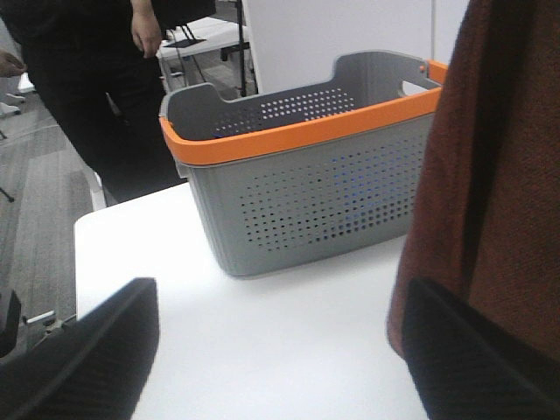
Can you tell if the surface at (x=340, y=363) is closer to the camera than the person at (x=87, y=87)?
yes
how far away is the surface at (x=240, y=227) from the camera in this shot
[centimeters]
44 centimeters
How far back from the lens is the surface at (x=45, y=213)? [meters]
1.93 meters
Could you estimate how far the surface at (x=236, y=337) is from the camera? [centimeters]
41 centimeters
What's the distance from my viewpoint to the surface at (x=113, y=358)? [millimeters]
91 millimeters
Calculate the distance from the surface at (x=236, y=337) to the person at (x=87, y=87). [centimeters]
97 centimeters
